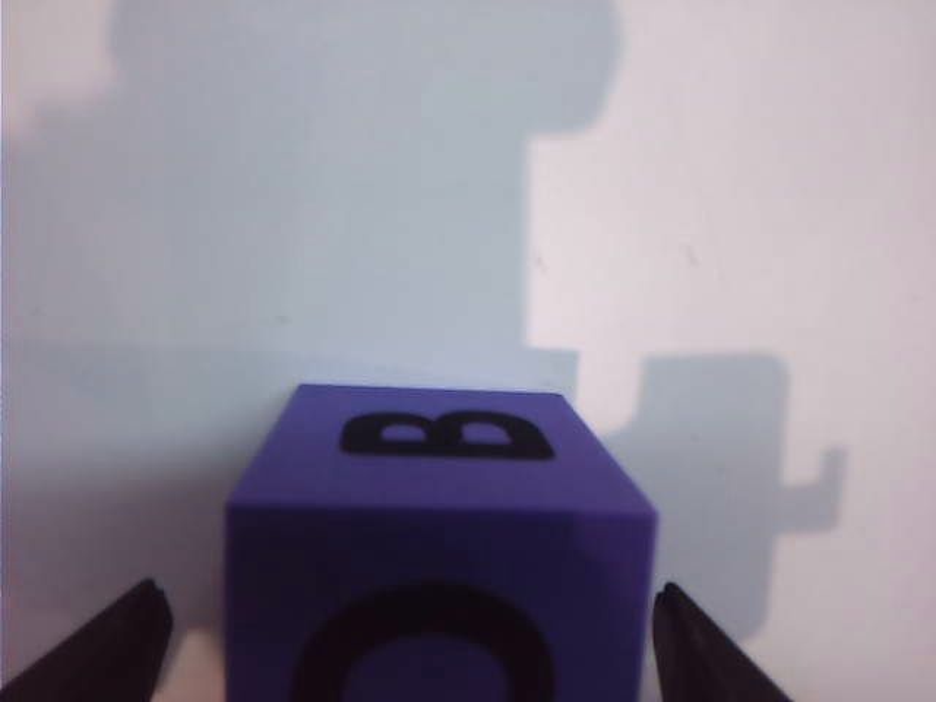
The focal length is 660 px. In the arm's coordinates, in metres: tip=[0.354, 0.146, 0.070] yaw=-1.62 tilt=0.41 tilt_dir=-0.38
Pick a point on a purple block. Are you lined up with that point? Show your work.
Purple block: at (440, 543)
Where the gripper would land: (414, 607)
Error right in the picture ≈ 0.003 m
Error up in the picture ≈ 0.017 m
Picture right, in the arm's axes = (cos(yaw), sin(yaw)) = (cos(-1.62), sin(-1.62)) = (-0.049, -0.999)
Picture up, in the arm's axes = (-sin(yaw), cos(yaw)) = (0.999, -0.049)
Move = error right · picture right + error up · picture up = 0.003 · (-0.049, -0.999) + 0.017 · (0.999, -0.049) = (0.017, -0.004) m
Target = tip + move = (0.354, 0.146) + (0.017, -0.004) = (0.371, 0.142) m
Length of the move = √(0.017² + (-0.004)²) = 0.017 m
Lined up (within 0.02 m)? 0.017 < 0.02, so yes
